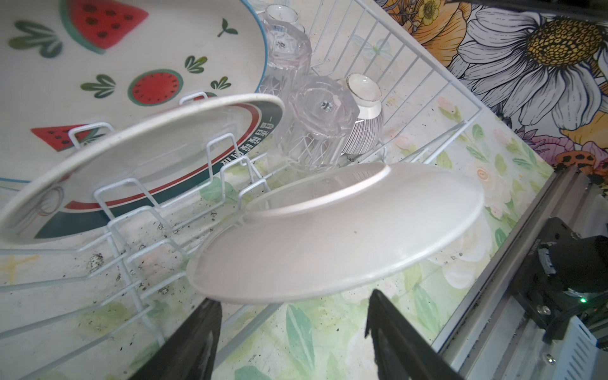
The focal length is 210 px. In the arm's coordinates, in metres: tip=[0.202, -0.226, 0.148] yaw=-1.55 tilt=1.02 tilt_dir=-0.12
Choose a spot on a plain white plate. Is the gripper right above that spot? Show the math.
Plain white plate: at (328, 237)
Where the gripper would land: (294, 306)
Gap right in the picture ≈ 0.003 m
Gap up in the picture ≈ 0.017 m
Picture right, in the arm's axes = (cos(yaw), sin(yaw)) = (cos(-1.55), sin(-1.55)) = (0.021, -1.000)
Picture up, in the arm's axes = (-sin(yaw), cos(yaw)) = (1.000, 0.021)
Move = gap right × picture right + gap up × picture up = 0.003 × (0.021, -1.000) + 0.017 × (1.000, 0.021) = (0.017, -0.003) m
Goal = tip + move = (0.202, -0.226) + (0.017, -0.003) = (0.219, -0.229) m
Length of the move = √(0.017² + (-0.003)²) = 0.017 m
Lined up (within 0.02 m)? 0.017 < 0.02, so yes
